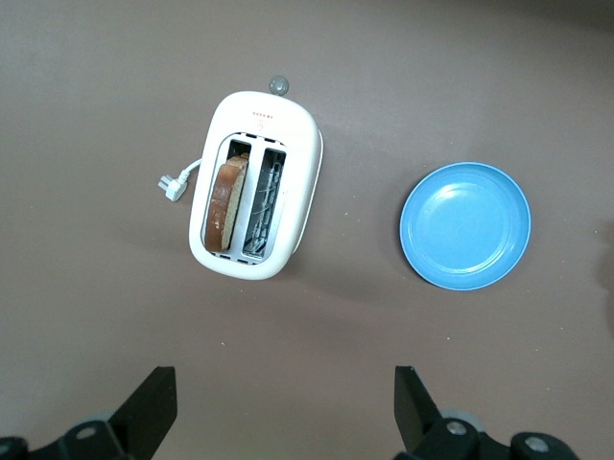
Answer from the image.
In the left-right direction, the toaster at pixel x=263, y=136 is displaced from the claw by 44 mm left.
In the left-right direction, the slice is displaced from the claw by 72 mm left.
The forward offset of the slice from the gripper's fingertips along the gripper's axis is 232 mm.
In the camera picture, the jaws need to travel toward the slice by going up.
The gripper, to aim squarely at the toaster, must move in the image up.
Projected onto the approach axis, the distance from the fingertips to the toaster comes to 275 mm.
